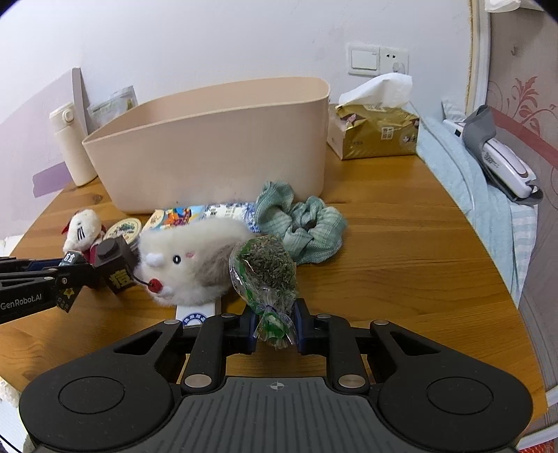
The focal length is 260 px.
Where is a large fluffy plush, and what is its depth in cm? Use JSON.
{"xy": [187, 258], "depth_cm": 17.1}
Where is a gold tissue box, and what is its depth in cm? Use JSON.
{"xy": [359, 131], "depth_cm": 32.7}
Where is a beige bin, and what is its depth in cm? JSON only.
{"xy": [206, 145], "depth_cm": 22.0}
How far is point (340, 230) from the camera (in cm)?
22.3
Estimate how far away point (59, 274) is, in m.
0.146
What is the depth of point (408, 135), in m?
0.338
